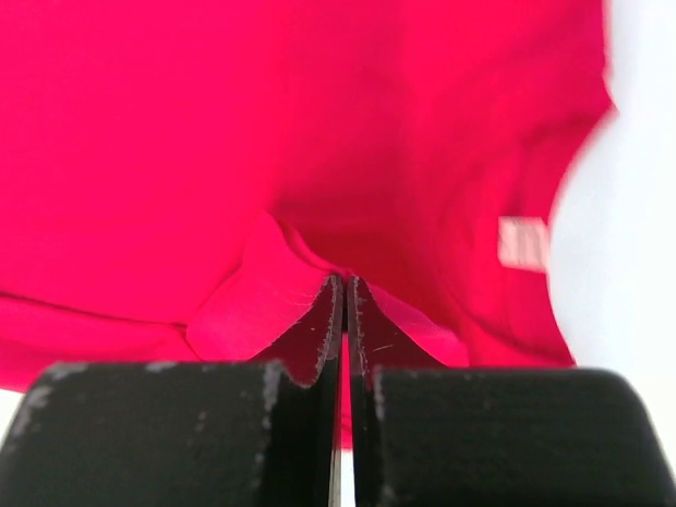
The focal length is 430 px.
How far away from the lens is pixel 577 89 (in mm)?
262

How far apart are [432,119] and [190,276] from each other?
20.4 cm

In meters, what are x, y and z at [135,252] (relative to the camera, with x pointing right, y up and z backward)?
(-0.150, 0.001, -0.312)

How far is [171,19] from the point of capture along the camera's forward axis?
277mm

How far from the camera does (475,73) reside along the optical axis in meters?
0.271

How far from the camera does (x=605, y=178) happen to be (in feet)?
0.832

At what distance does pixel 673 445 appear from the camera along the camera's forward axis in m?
0.267

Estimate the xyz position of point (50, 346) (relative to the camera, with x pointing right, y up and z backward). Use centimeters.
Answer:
(-21.8, -7.0, -31.7)

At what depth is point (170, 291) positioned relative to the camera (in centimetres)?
31.5

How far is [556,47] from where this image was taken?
25.8 cm

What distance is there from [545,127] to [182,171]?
0.817ft

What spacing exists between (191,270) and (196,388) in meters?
0.289

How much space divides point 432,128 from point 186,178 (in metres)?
0.175

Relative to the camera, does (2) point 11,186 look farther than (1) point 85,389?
Yes

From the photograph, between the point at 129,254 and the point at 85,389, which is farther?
the point at 129,254

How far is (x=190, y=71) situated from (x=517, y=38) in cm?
21.5

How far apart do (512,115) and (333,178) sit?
125 mm

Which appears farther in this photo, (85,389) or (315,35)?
(315,35)

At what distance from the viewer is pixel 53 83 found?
0.940 ft

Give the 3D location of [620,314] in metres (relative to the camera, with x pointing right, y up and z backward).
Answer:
(0.181, -0.039, -0.263)

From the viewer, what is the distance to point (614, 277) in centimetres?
26.0
